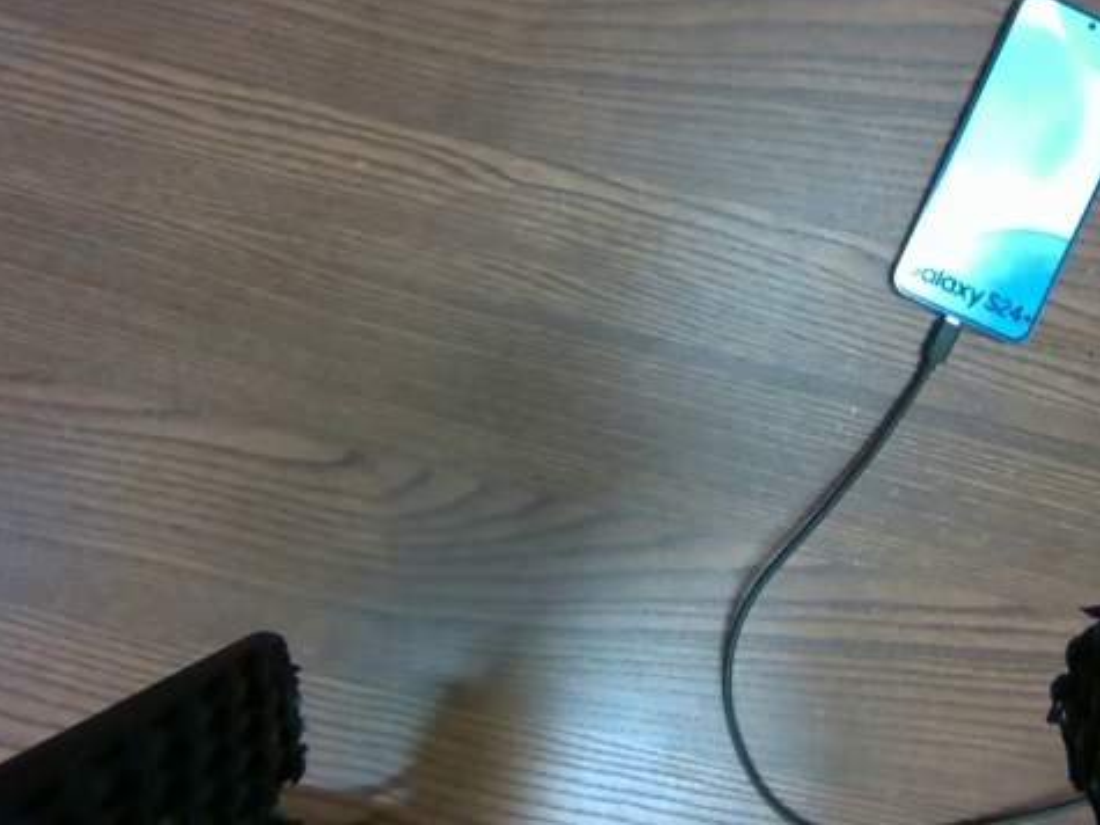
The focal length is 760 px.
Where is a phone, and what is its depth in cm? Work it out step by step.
Pixel: (1071, 68)
Endpoints: (956, 134), (1092, 198)
Apparent size = √((1092 − 956)² + (198 − 134)²) = 150 px
Physical size ≈ 7.5 cm
Depth = focal length × physical size / apparent size = 760 × 7.5 / 150 = 38.0 cm
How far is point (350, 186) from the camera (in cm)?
36.5
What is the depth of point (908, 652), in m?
0.398
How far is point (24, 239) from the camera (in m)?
0.363
